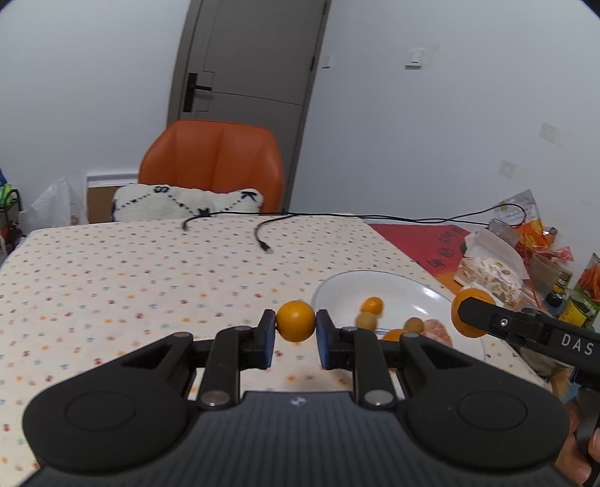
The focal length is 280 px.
- How far apart are point (415, 189) and point (58, 236) in real space, point to point?
- 113.5 centimetres
- How far apart are the tablecloth at (113, 285) and the small smooth orange at (295, 320) in real space, point to point?
- 26.8 centimetres
- How far apart are point (377, 57) and point (94, 360) in real space, point to point?
- 149.8 centimetres
- How far apart are point (336, 269) and point (470, 299) in real space, point to point?
- 26.8 centimetres
